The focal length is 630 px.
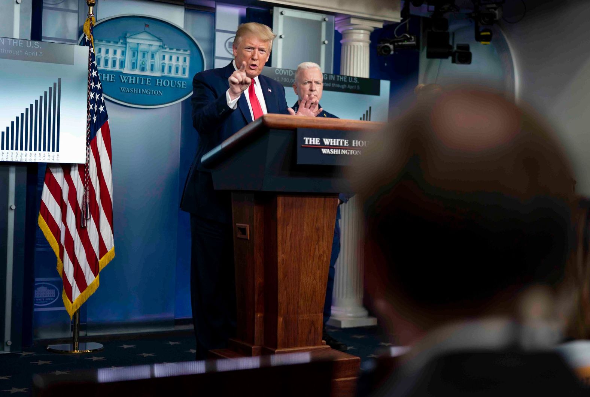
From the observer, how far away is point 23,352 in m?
3.63

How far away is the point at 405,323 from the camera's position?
35 centimetres

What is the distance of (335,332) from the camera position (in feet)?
14.7

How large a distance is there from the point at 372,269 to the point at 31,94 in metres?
3.62

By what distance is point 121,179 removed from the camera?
4.19 meters

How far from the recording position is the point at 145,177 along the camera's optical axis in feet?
14.0

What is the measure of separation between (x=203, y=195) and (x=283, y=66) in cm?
236

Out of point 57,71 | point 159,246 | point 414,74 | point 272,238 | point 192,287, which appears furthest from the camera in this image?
point 414,74

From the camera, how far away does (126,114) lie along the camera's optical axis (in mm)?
4203

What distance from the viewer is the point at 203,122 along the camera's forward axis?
2.25m

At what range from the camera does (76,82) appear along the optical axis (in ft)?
12.0

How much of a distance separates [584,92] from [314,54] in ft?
8.25

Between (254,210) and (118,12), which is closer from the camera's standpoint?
(254,210)

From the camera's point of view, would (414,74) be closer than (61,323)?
No

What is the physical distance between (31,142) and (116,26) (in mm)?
1059

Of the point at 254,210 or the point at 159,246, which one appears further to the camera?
the point at 159,246

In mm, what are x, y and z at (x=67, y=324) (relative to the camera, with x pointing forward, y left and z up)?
(3994, 1444, -798)

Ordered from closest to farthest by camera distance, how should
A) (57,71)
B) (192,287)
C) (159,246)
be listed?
1. (192,287)
2. (57,71)
3. (159,246)

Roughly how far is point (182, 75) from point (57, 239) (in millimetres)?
1427

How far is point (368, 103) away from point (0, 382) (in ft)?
9.71

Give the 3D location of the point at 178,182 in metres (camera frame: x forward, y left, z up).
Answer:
(4.35, 0.81, 0.11)

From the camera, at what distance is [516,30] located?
20.1ft

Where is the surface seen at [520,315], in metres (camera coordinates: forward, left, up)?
(0.34, -0.12, -0.06)
